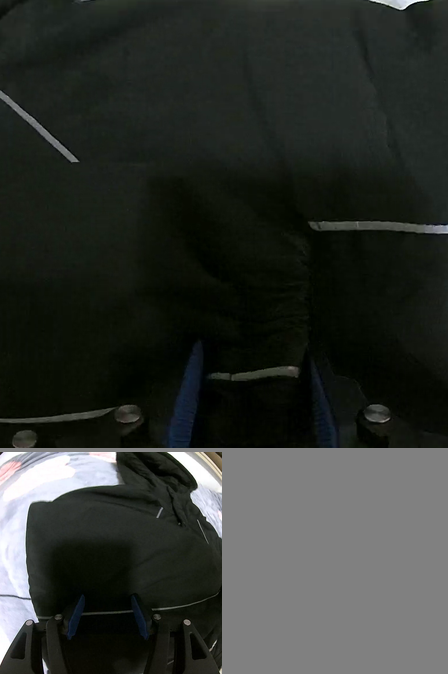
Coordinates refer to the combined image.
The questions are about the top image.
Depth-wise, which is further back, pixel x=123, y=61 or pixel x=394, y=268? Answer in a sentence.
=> Given pixel x=123, y=61 and pixel x=394, y=268, the farther one from the lens is pixel x=123, y=61.
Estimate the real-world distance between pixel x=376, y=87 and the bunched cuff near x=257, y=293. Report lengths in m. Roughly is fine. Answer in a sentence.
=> As the crow flies, pixel x=376, y=87 to the bunched cuff near x=257, y=293 is 0.11 m.
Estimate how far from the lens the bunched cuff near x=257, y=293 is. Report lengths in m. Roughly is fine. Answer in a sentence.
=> The bunched cuff near x=257, y=293 appears at a camera distance of 0.13 m.
